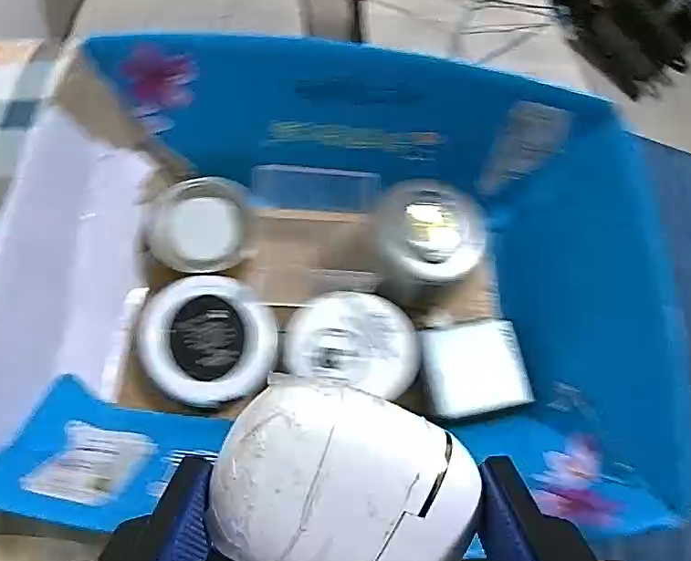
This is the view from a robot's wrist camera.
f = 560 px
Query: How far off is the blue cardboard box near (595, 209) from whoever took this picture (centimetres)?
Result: approx. 31.0 centimetres
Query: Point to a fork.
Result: fork not visible
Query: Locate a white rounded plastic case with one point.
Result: (342, 507)
